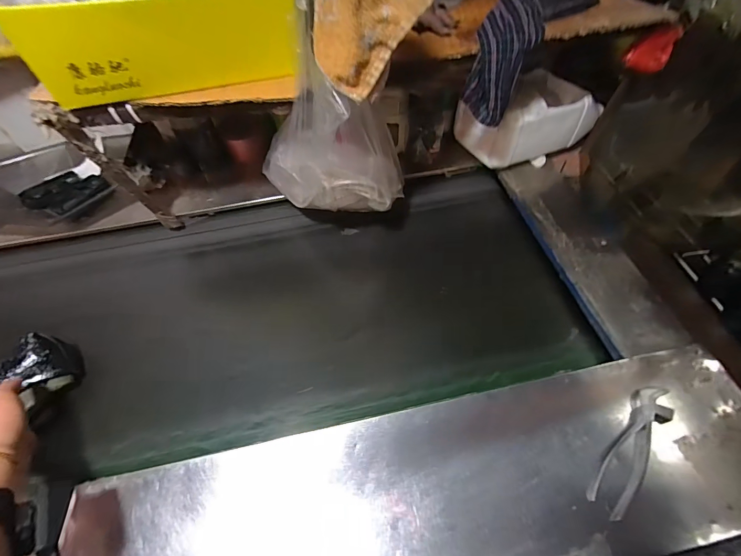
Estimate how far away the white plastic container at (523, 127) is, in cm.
77.2
